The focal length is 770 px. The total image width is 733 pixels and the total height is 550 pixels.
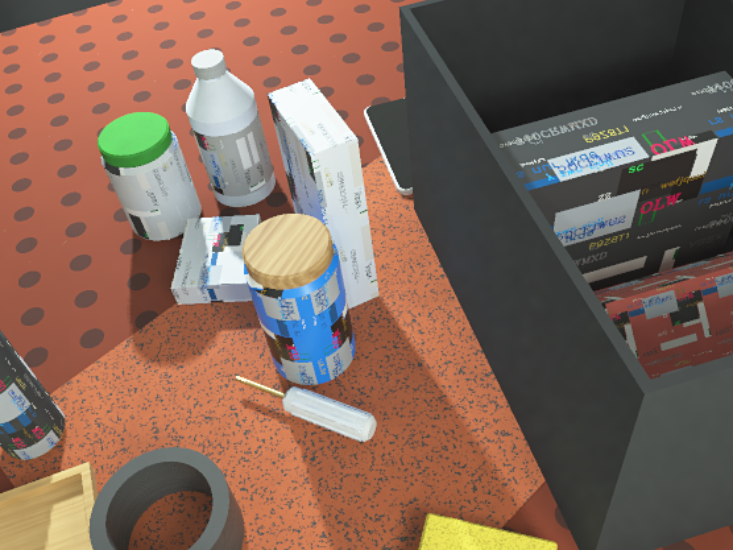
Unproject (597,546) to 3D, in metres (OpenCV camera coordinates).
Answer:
(0.148, 0.174, 0.491)

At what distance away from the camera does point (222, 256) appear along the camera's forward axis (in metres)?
0.72

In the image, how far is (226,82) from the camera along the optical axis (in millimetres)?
717

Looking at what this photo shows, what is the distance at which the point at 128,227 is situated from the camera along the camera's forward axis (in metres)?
0.80

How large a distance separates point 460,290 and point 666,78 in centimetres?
28.9

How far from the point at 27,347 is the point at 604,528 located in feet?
1.72

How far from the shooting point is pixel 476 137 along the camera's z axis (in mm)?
503

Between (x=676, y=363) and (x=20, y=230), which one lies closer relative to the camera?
(x=676, y=363)

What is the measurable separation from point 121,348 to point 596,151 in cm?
43.8

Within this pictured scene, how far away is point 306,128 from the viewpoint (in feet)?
1.90

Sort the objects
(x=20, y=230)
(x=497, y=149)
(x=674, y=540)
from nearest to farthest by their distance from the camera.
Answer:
1. (x=497, y=149)
2. (x=674, y=540)
3. (x=20, y=230)

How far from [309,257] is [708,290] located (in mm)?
280

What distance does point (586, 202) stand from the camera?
56.0 centimetres

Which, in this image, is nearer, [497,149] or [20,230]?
[497,149]

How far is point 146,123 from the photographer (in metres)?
0.72

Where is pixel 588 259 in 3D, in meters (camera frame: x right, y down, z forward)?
(0.176, -0.013, 0.615)

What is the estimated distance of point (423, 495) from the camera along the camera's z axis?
569 millimetres
